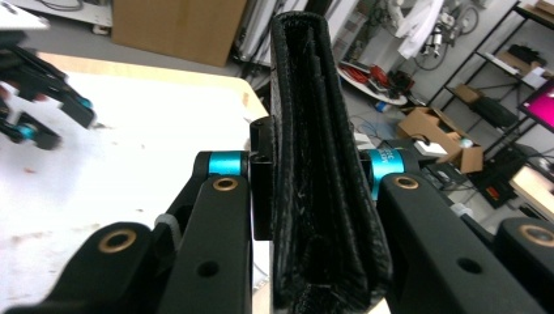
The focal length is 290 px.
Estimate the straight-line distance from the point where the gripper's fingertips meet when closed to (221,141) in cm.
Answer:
43.0

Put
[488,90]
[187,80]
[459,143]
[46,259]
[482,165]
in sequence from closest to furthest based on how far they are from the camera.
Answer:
[46,259]
[187,80]
[459,143]
[482,165]
[488,90]

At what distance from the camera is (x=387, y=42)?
2872 millimetres

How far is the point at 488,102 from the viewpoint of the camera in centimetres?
250.8

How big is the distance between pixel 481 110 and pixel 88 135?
301.1 centimetres

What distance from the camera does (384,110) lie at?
2945mm

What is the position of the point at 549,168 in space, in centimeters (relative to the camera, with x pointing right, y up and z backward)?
(118.2, -5.0, -122.4)

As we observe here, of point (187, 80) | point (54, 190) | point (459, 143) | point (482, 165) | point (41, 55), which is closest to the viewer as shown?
point (54, 190)

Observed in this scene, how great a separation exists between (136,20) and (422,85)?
2.839 metres

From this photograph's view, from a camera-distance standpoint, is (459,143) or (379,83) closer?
(459,143)

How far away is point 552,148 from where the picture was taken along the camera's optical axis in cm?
226.6

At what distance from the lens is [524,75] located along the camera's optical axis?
241.9 centimetres

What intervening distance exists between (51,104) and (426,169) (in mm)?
1614

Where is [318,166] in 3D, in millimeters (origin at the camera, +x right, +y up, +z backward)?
(11, -3, -78)

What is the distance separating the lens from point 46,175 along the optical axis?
1.143ft

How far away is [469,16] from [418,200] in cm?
354.8

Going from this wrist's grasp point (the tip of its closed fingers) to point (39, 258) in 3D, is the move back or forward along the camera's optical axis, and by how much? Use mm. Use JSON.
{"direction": "forward", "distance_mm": 173}

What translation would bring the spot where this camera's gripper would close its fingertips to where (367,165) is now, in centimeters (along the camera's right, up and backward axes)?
(1.9, 0.4, 2.5)

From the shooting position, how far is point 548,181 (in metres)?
1.204

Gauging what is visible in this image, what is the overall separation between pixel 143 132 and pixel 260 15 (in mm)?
1768

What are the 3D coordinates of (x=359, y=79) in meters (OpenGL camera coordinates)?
(0.857, 0.796, -2.921)

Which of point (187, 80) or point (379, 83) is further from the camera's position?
point (379, 83)

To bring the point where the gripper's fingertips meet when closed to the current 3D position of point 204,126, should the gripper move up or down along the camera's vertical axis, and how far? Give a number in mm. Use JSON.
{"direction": "up", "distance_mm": 64}

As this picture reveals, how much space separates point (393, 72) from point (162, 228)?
10.971 feet

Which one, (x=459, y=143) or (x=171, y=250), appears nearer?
(x=171, y=250)

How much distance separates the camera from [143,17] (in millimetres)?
1723

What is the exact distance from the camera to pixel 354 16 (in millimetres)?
2659
